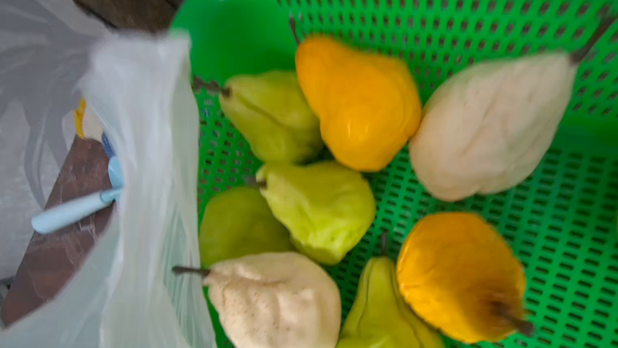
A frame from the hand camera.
Q1. I'd like to know the width of the green pear located at column 319, row 198. Use centimetres. Use a full sentence.
A1. The width of the green pear located at column 319, row 198 is 6.1 cm.

Q2. Need depth of the green pear located at column 319, row 198 from the camera. Use centimetres. Use a full sentence.
A2. From the lens, the green pear located at column 319, row 198 is about 16.8 cm away.

